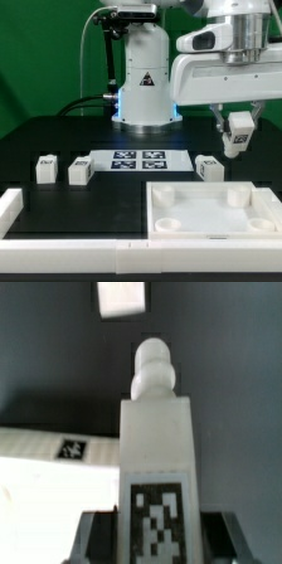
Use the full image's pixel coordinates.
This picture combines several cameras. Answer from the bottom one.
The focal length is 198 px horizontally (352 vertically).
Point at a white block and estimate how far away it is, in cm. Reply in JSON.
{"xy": [122, 297], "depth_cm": 12.8}
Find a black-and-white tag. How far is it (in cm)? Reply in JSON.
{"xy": [158, 524], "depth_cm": 7.2}
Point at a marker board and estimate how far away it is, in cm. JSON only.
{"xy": [38, 443], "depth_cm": 16.5}
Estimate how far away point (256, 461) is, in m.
0.203
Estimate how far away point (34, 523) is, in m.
0.202
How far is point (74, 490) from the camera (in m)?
0.196
